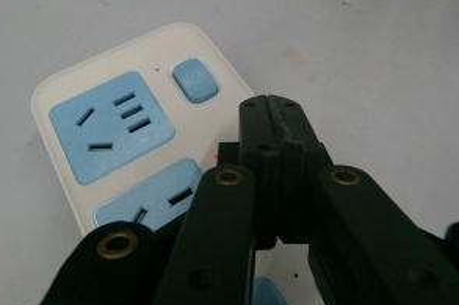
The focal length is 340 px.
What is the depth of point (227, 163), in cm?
8.3
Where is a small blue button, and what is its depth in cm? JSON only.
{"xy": [195, 80], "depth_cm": 12.1}
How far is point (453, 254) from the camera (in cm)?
5.9
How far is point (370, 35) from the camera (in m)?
0.172
